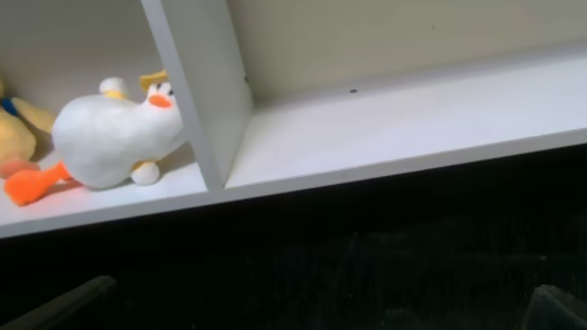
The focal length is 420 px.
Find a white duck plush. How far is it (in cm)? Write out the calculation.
Pixel: (115, 135)
Edge pixels: (84, 97), (98, 187)
Apparent span = √((98 - 84)² + (187 - 97)²) = 91 px
True span ≈ 7.3 cm
Depth = focal length · true span / apparent span = 420 · 7.3 / 91 = 33.7 cm
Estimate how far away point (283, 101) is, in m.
0.467
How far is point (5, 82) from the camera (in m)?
0.433
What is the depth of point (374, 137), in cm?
35.8
